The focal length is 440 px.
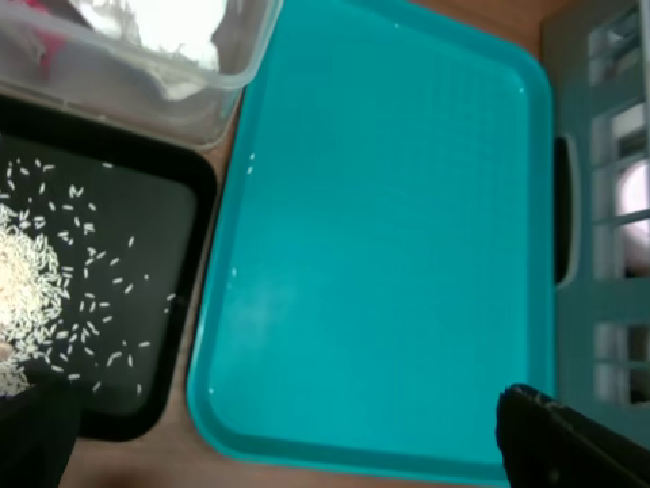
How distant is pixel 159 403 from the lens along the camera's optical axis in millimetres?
285

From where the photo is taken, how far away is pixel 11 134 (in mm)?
285

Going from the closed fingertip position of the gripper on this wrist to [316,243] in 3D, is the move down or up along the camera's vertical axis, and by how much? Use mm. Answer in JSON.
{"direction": "up", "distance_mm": 35}

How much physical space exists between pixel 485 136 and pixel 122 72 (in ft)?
1.092

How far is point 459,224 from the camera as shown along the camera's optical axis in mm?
409

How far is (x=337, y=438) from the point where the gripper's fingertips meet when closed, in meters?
0.258

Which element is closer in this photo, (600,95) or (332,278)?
(332,278)

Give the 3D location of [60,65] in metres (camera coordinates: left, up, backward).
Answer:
(0.178, 0.120, -0.280)

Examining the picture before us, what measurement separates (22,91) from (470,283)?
1.262ft

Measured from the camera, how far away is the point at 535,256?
0.429m

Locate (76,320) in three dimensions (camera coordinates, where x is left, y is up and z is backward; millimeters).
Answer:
(164, -51, -277)

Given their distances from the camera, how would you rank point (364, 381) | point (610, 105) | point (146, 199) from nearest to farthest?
point (146, 199)
point (364, 381)
point (610, 105)

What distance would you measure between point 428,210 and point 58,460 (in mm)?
355

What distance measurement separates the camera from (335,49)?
15.79 inches

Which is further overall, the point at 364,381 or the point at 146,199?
the point at 364,381

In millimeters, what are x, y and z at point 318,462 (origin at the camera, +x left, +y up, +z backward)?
(5, -156, -312)

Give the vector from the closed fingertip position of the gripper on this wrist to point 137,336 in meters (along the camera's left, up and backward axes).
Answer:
(0.119, -0.029, -0.195)

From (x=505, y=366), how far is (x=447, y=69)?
286 mm

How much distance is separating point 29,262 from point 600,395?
1.432 ft

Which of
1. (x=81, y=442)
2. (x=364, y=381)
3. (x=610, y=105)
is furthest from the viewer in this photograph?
(x=610, y=105)

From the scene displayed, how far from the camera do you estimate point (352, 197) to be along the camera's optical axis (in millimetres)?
375

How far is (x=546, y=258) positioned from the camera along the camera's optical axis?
42.6cm

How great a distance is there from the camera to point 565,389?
39.0 centimetres

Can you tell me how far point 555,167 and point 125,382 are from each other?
0.432 metres

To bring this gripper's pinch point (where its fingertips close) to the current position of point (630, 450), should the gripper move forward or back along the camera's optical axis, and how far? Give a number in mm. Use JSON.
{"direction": "back", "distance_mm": 27}

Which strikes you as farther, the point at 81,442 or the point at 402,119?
the point at 402,119

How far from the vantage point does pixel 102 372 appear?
10.90 inches
